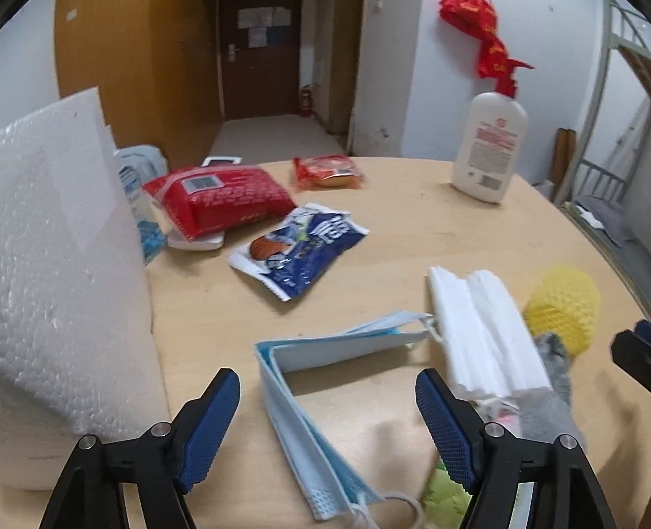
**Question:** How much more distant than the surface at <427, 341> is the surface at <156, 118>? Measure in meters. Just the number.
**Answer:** 0.931

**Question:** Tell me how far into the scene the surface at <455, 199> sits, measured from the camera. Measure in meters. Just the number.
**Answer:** 0.322

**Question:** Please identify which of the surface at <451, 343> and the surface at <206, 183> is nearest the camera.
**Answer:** surface at <451, 343>

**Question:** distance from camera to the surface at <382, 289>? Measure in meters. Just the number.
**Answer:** 0.206

